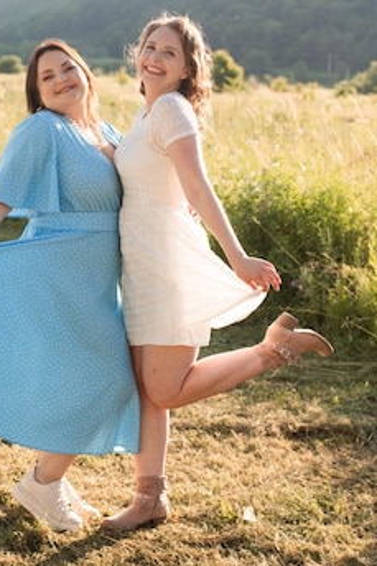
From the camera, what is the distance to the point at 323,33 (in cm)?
7437

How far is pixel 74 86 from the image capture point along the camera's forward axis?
334cm

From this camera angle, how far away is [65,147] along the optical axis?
3.23 meters

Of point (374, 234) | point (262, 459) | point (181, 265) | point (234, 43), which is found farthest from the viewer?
point (234, 43)

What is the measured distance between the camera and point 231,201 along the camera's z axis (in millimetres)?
7099

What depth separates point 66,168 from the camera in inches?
127

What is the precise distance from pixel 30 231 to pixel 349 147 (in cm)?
561

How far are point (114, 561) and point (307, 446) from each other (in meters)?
1.34

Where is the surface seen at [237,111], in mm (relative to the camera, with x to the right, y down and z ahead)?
(709, -2465, 14404)

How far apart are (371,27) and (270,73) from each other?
8320 mm

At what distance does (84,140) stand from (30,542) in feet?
4.37

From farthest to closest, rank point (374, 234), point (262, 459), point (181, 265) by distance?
point (374, 234) > point (262, 459) > point (181, 265)

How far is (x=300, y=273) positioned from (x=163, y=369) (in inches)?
127

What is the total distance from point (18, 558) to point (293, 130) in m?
7.04

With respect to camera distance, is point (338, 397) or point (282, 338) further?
point (338, 397)

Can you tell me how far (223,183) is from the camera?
736 cm

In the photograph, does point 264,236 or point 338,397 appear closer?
point 338,397

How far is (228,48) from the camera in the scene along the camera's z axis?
3100 inches

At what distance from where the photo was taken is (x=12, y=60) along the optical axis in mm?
53574

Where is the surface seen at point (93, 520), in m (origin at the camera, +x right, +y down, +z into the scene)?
(-0.33, 0.82, 3.55)

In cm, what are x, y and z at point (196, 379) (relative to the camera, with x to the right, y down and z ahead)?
(3, 32, 339)

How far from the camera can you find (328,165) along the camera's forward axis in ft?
25.6

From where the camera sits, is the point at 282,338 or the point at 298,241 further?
the point at 298,241
